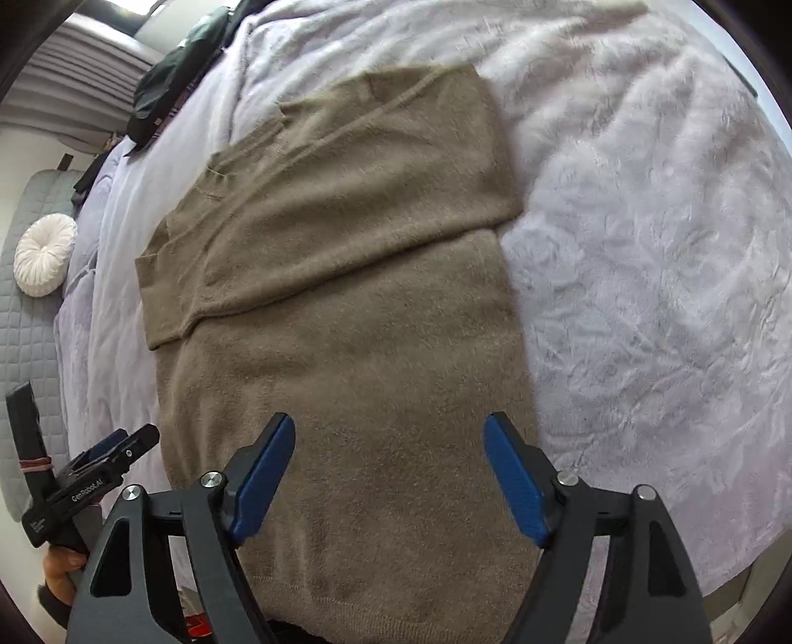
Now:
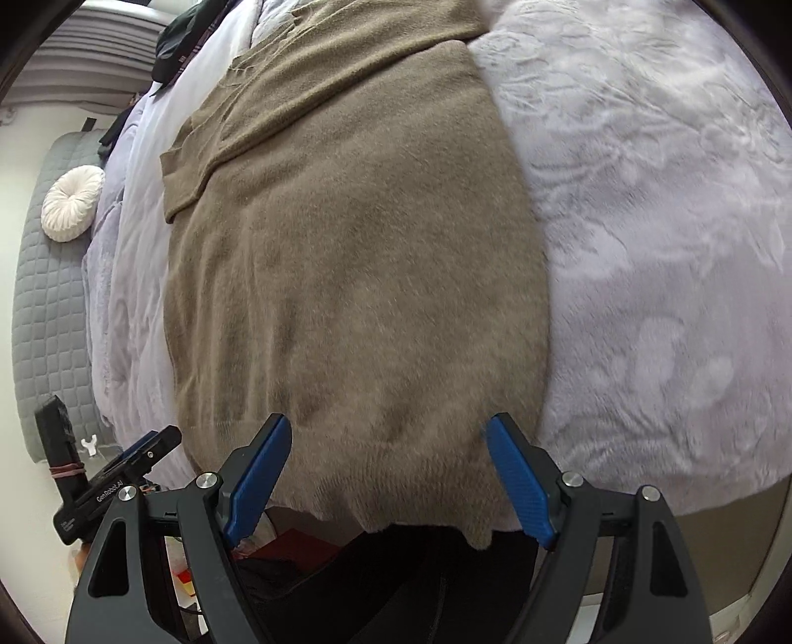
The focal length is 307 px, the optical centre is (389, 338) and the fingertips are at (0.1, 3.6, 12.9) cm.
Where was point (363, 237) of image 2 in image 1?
[388, 478]
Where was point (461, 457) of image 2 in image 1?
[471, 632]
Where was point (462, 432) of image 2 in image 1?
[471, 621]
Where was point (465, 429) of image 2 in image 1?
[474, 620]
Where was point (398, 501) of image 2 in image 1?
out of view
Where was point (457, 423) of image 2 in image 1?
[468, 616]
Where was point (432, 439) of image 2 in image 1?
[450, 622]
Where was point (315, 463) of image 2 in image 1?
[357, 627]
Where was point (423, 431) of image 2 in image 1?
[443, 616]
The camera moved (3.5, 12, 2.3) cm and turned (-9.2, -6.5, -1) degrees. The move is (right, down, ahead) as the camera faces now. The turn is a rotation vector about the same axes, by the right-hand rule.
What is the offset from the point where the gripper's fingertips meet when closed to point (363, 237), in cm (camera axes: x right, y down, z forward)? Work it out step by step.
Same point in image 1: (388, 478)
Lens distortion: too large to triangulate
Depth by eye ≈ 17.5 cm
Right of the camera ≈ -1.5 cm
Down from the camera ≈ -6.0 cm
Offset = (right, down, depth) − fingertips = (-1.5, -6.0, 17.5) − (0.1, 3.6, 12.9) = (-1.6, -9.6, 4.6) cm
Would the fingertips close on that exact spot? no
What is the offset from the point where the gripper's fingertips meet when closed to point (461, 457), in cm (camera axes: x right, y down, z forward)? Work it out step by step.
Same point in image 1: (471, 632)
Lens distortion: too large to triangulate
Depth by eye ≈ 13.3 cm
Right of the camera ≈ 3.4 cm
Down from the camera ≈ 5.6 cm
Offset = (right, down, depth) − fingertips = (3.4, 5.6, 13.3) − (0.1, 3.6, 12.9) = (3.3, 2.0, 0.4) cm
Would the fingertips close on that exact spot? no
